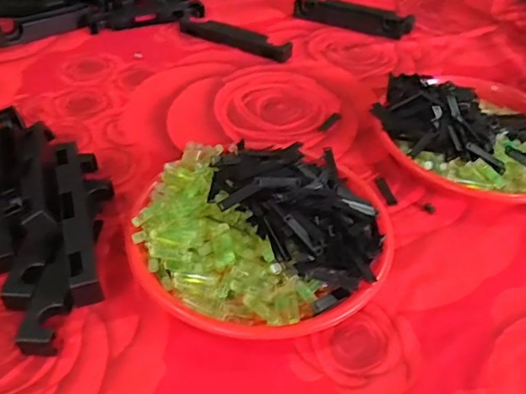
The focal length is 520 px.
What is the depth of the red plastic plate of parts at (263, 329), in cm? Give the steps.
Opposite edges: (127, 260), (394, 245)
Actual span ≈ 26.2 cm
Span in the image = √((394 - 127)² + (260 - 245)²) = 267 px
Depth = focal length · actual span / span in the image = 520 · 26.2 / 267 = 51.0 cm
